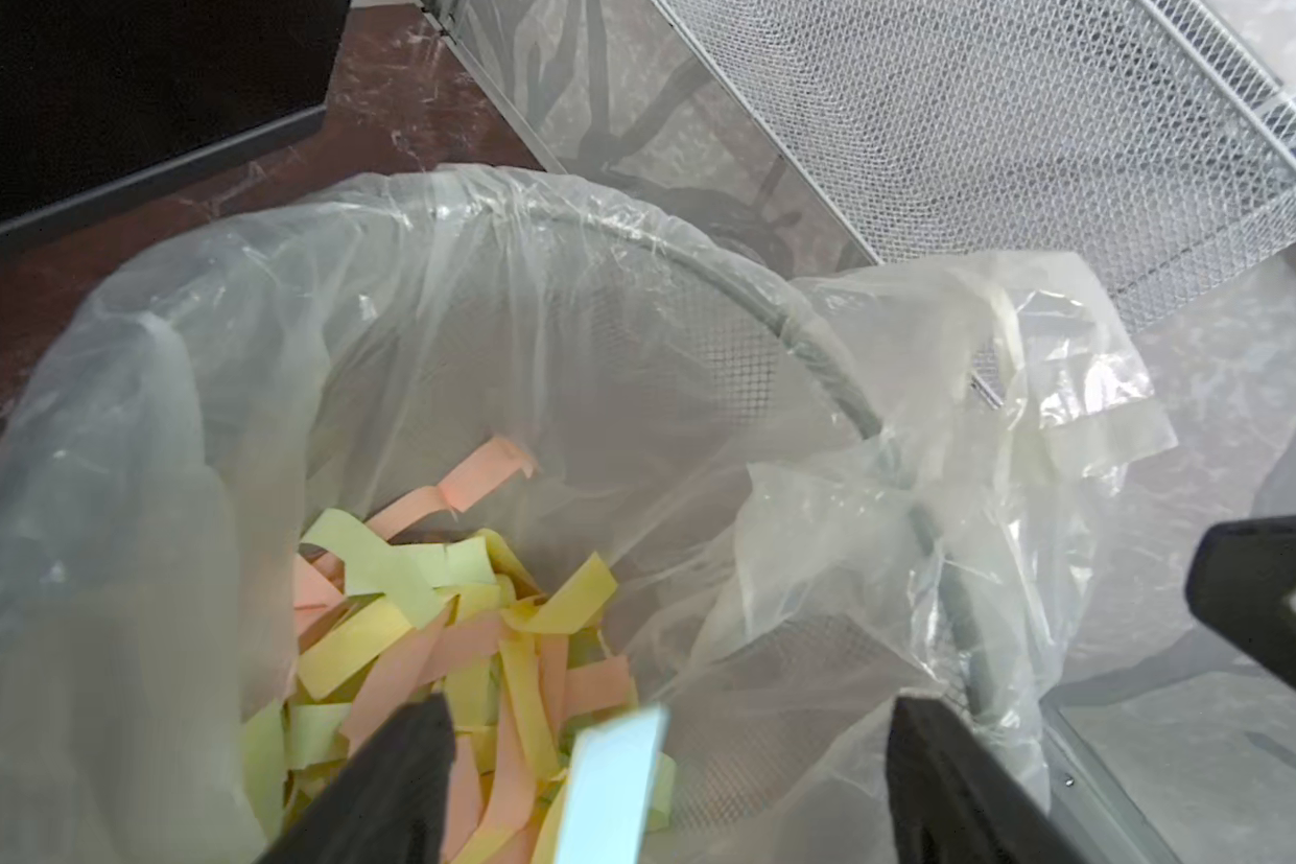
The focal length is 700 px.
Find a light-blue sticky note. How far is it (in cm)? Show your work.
Location: (613, 762)
Opposite edges: (560, 830), (640, 846)
Apparent size = √((640 - 560)² + (846 - 830)²) = 82 px
True size ≈ 1.8 cm
Depth = focal length · true size / apparent size = 700 · 1.8 / 82 = 15.4 cm
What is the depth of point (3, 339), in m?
0.357
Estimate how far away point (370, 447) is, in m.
0.267
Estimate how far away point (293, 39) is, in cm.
25.8
